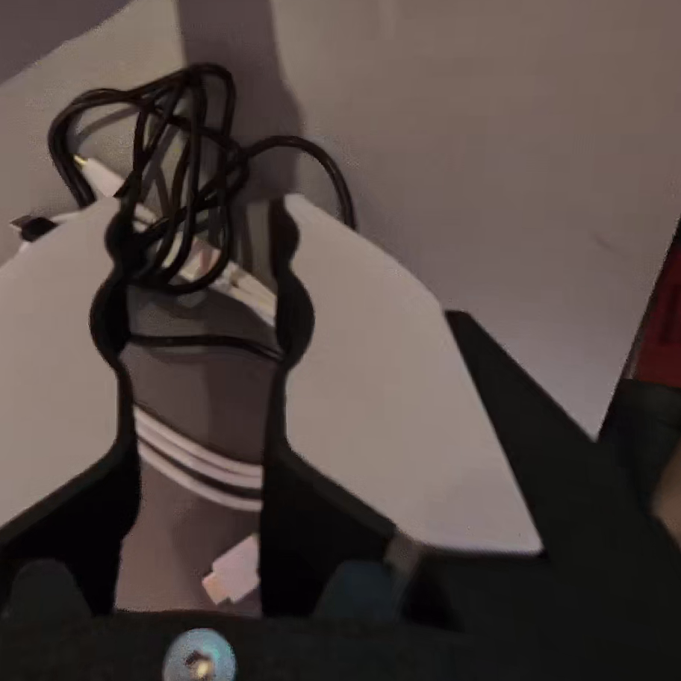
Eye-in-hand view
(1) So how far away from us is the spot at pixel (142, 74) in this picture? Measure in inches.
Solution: 7.0
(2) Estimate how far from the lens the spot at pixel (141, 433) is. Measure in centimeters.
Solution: 18.4
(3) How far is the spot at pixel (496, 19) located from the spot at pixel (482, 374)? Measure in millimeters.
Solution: 136
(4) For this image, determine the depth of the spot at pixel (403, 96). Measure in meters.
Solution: 0.180
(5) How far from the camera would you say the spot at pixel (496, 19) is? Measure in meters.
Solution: 0.179
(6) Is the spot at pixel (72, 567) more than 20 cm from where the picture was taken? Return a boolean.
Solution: False
